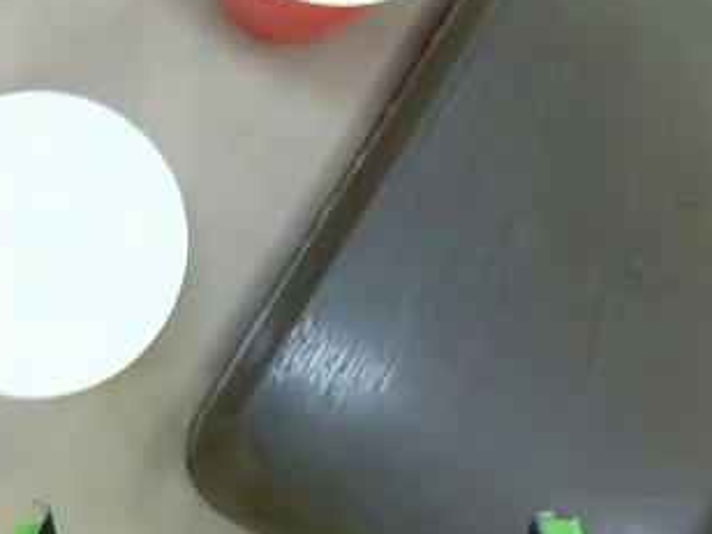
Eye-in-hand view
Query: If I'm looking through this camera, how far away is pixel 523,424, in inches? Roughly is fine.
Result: 15 in
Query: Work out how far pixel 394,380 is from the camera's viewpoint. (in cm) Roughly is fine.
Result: 36 cm
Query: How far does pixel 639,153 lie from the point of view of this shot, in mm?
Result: 395 mm
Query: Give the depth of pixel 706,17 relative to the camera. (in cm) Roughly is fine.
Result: 41 cm
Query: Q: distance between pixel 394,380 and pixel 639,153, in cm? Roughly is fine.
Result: 16 cm
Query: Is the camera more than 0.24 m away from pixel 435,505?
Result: yep
